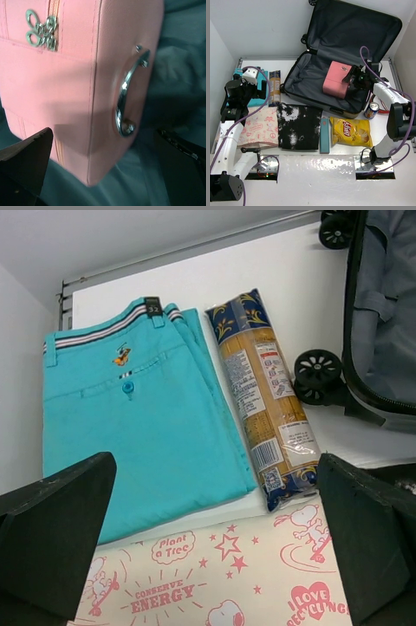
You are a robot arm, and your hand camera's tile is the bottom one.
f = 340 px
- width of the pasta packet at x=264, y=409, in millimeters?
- 71 millimeters
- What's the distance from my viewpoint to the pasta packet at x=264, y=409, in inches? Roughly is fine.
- 15 inches
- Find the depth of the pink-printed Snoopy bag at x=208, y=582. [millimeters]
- 318 millimeters
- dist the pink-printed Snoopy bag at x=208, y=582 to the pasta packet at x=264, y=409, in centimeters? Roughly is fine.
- 19 centimeters
